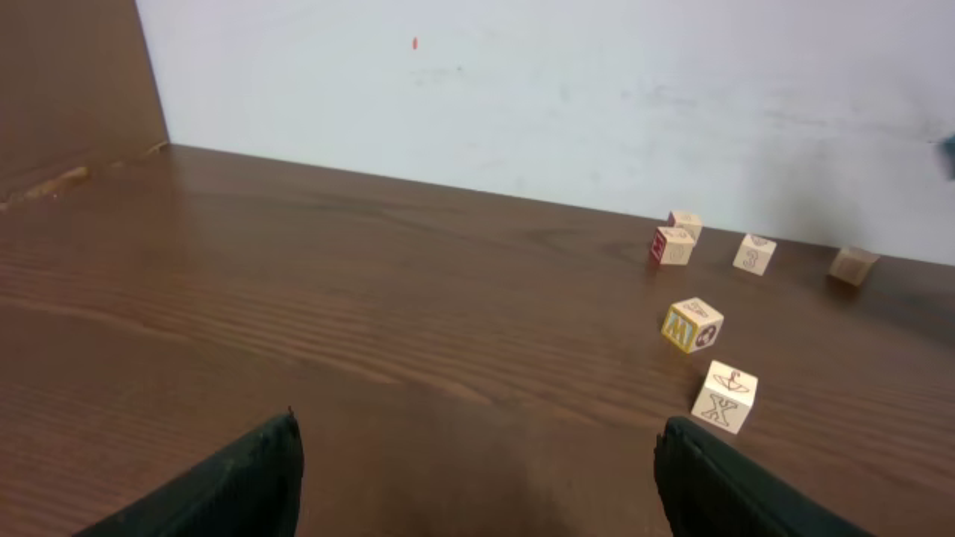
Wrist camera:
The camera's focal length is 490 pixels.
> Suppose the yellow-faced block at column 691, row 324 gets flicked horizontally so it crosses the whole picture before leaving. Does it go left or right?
Left.
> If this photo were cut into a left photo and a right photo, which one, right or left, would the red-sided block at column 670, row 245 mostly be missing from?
Left.
